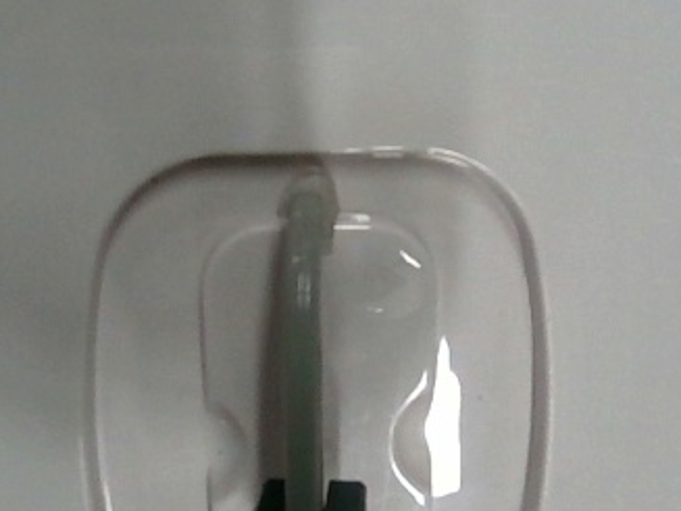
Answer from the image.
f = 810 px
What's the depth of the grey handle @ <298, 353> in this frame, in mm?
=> Roughly 191 mm from the viewpoint.
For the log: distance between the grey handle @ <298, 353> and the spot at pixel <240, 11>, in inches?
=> 3.2 in
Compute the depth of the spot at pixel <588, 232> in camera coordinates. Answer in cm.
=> 20.2 cm or so.
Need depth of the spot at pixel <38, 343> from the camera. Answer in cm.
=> 20.3 cm.
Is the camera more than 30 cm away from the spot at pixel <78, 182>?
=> no
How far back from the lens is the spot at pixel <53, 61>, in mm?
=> Estimated at 188 mm.
